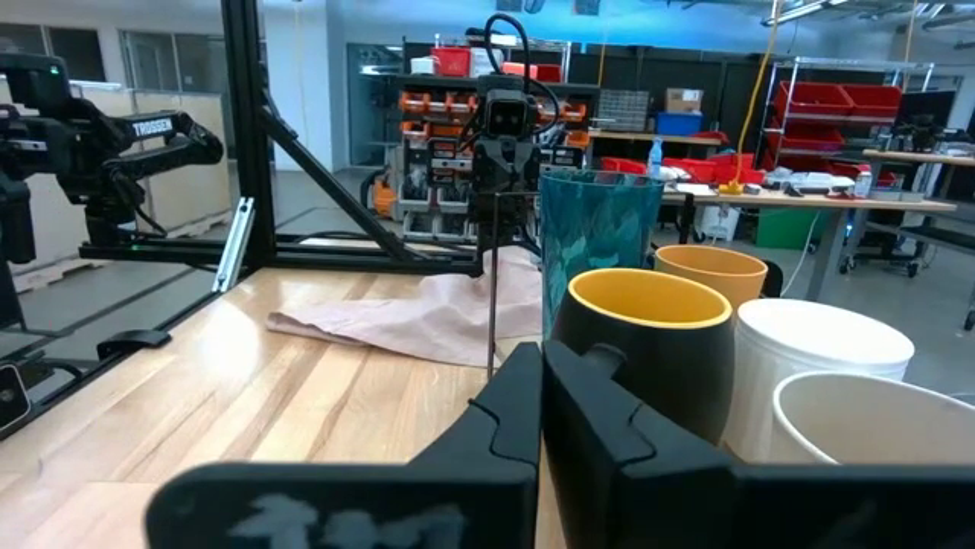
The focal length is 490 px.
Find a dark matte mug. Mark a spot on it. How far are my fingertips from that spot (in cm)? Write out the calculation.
Where the fingertips would meet: at (538, 362), depth ≈ 10.9 cm
Dark matte mug: at (620, 319), depth ≈ 23.6 cm
Ahead = object depth - fingertip depth = 23.6 - 10.9 = 12.7 cm
Right of the fingertips ≈ 5.2 cm
Down from the fingertips ≈ 0.1 cm
Distance = sqrt(ahead^2 + right^2 + down^2) = sqrt(12.7^2 + 5.2^2 + 0.1^2) = 13.7 cm
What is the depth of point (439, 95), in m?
2.250
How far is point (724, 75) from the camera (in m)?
4.015
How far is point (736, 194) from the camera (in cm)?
227.7
